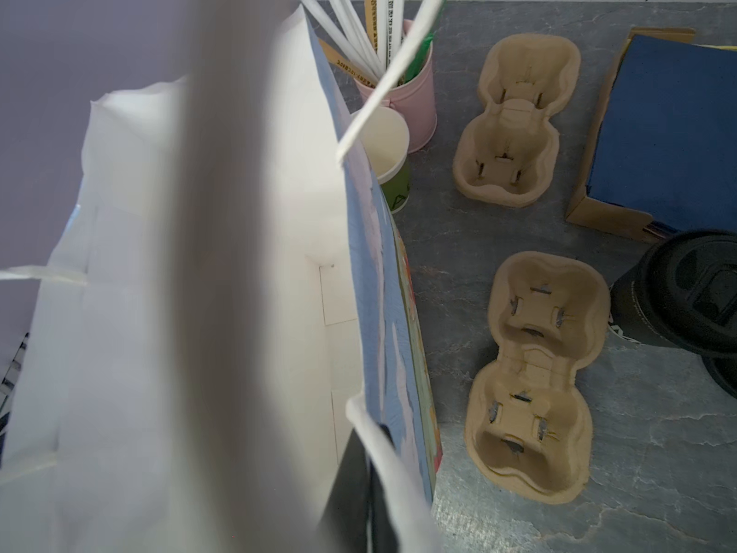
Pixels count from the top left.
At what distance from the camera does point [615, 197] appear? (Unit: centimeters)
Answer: 30.9 centimeters
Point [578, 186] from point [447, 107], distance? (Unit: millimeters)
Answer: 203 millimeters
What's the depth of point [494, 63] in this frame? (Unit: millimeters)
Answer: 381 millimeters
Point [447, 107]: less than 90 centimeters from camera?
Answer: yes
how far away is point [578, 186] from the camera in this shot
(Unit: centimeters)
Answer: 34.4 centimeters
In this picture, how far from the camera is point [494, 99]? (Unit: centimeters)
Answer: 39.3 centimeters
